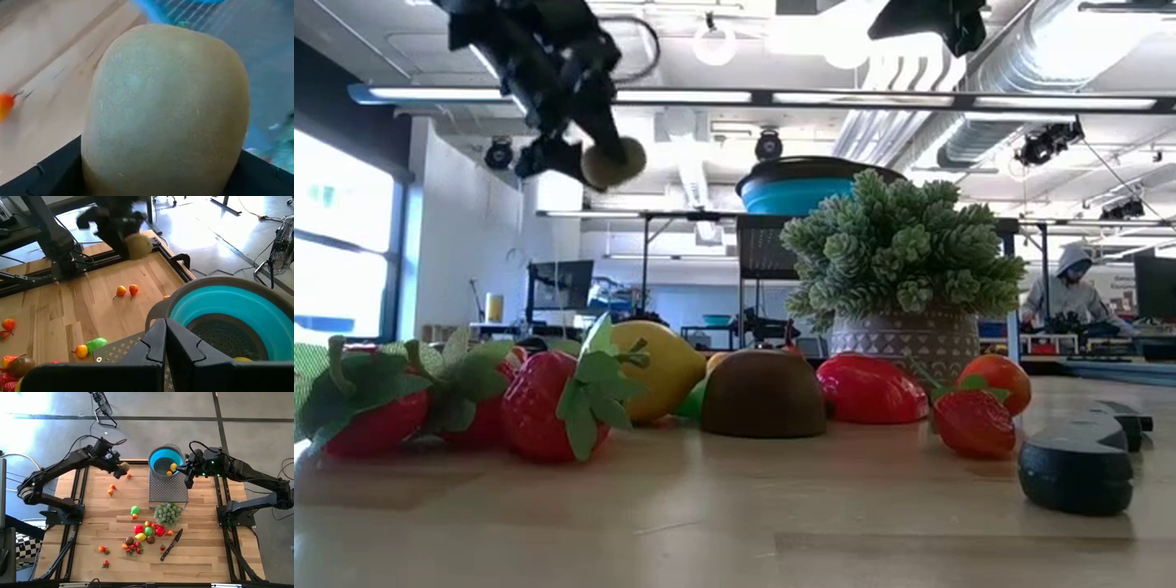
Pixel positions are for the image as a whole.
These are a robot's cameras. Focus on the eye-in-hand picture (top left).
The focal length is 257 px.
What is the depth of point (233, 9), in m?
0.279
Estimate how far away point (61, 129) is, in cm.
30.8
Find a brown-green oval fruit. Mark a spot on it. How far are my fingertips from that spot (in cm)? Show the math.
Where the fingertips would meet: pixel (148, 150), depth ≈ 11.0 cm
Brown-green oval fruit: pixel (167, 128), depth ≈ 6.8 cm
Ahead = object depth - fingertip depth = 6.8 - 11.0 = -4.2 cm
Right of the fingertips ≈ 0.1 cm
Down from the fingertips ≈ -1.3 cm
Distance = sqrt(ahead^2 + right^2 + down^2) = sqrt((-4.2)^2 + 0.1^2 + (-1.3)^2) = 4.4 cm
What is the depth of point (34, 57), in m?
0.312
